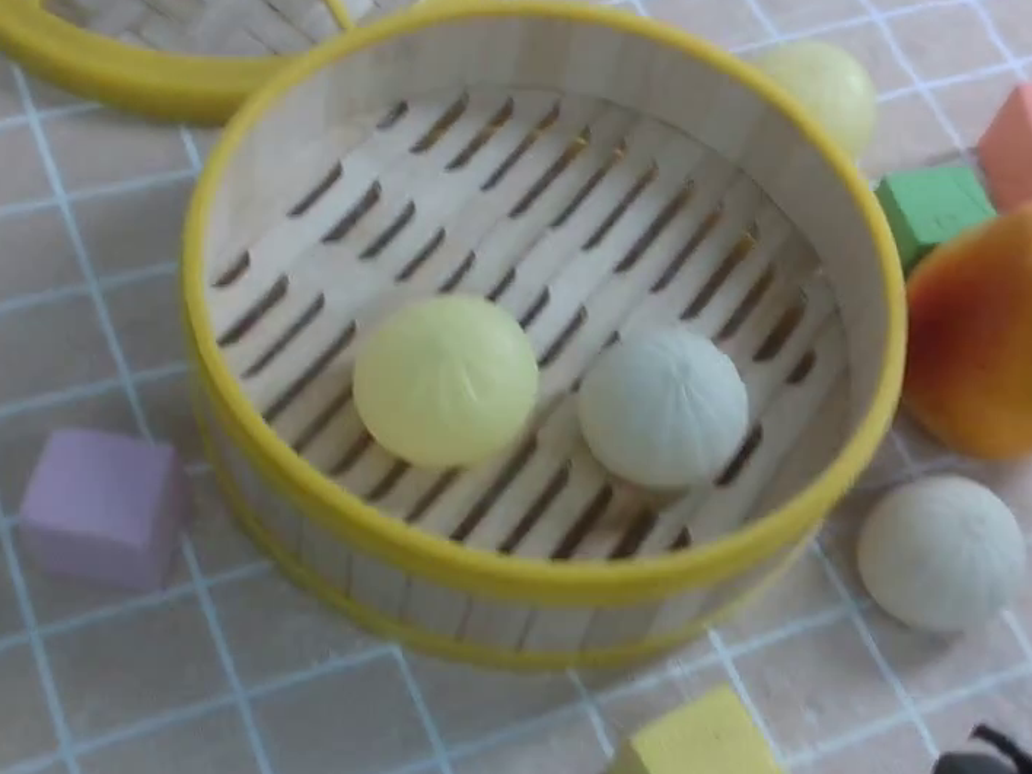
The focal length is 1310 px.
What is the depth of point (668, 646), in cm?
40.6
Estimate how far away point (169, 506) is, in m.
0.382
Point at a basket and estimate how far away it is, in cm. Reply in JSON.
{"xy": [518, 150], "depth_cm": 46.6}
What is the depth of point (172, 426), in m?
0.421
